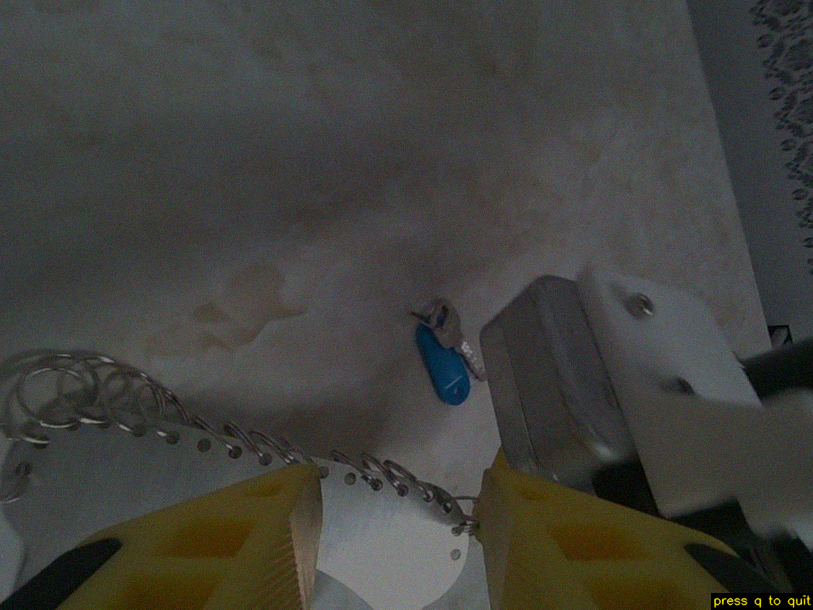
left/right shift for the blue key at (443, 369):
Right 2 cm
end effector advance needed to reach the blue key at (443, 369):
14 cm
